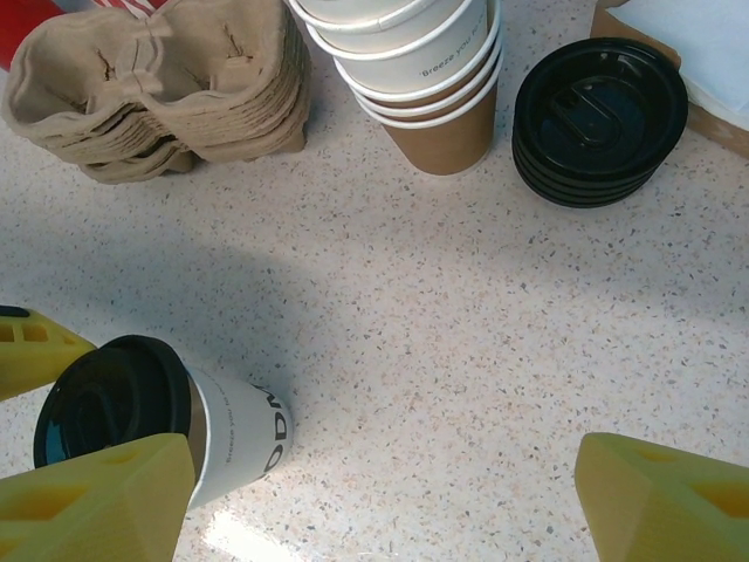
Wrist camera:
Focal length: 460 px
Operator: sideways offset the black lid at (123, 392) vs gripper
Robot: Left: 11.7 centimetres.
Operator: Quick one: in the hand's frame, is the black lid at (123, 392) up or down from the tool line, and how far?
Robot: Down: 6.3 centimetres.
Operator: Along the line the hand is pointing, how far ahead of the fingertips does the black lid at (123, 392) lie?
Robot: Approximately 9.6 centimetres.
